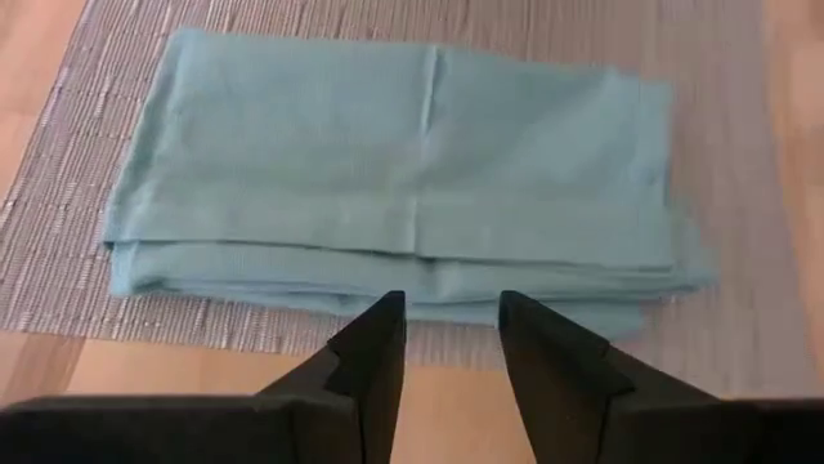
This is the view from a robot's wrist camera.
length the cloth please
267mm
